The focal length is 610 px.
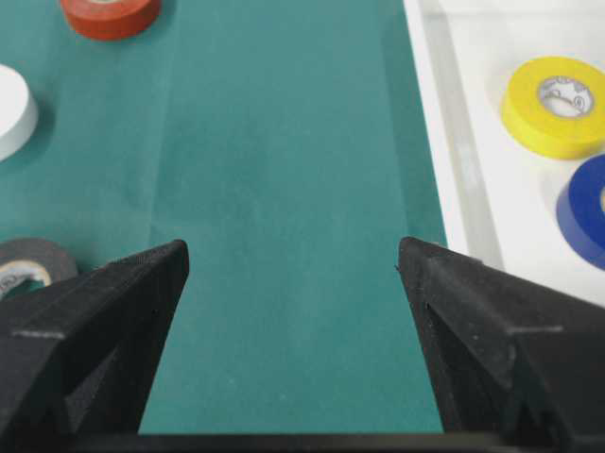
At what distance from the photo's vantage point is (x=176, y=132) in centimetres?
40.8

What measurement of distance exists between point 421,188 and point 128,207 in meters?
0.182

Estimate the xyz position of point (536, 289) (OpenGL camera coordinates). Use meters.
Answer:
(0.042, -0.009, -0.108)

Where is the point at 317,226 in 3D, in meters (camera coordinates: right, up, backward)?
(0.011, 0.006, -0.372)

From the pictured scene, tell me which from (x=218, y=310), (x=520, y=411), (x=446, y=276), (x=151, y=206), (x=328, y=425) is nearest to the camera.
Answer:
(x=520, y=411)

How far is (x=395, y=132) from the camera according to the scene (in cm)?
40.8

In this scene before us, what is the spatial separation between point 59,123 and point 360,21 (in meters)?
0.230

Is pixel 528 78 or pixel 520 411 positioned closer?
pixel 520 411

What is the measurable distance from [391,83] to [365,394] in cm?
22.1

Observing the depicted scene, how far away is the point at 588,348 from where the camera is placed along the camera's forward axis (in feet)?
0.271

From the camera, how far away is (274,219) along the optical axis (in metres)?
0.374

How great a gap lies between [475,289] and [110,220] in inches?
11.93

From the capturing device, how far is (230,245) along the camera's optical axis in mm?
365

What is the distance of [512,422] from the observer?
89mm

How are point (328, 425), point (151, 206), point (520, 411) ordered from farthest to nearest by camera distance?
1. point (151, 206)
2. point (328, 425)
3. point (520, 411)

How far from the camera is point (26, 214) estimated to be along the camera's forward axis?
0.375 m

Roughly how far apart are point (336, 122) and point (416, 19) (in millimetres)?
87

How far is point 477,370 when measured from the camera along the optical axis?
0.401 ft

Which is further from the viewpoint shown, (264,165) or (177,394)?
(264,165)

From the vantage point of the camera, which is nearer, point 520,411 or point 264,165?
point 520,411

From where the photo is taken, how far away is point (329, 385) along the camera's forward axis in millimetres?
323

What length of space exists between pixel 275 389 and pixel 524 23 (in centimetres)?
33.1

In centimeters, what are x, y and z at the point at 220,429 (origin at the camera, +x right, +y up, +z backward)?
(-4.0, -9.9, -31.2)
